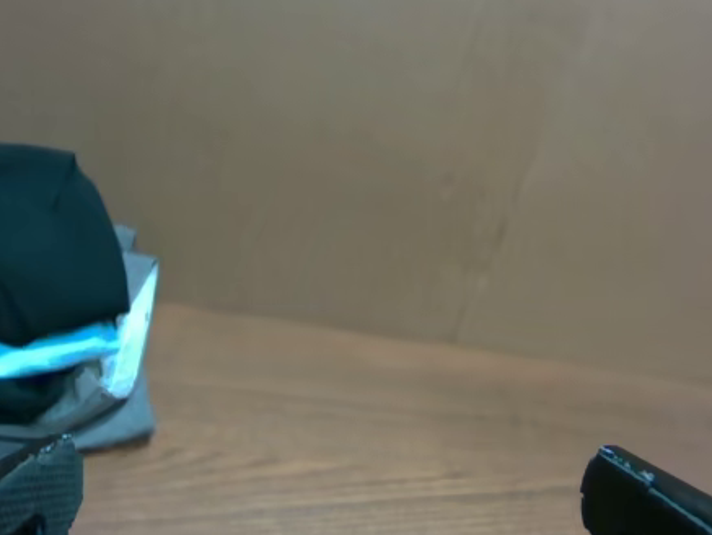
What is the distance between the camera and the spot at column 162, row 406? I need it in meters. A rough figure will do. around 0.47 m
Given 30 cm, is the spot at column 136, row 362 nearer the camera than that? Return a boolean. false
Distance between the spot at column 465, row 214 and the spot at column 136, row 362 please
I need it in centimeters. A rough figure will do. around 42 cm
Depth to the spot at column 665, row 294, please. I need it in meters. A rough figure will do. around 0.80 m
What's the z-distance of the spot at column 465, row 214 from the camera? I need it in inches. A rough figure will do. around 26 in
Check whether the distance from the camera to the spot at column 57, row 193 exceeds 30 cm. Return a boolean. true
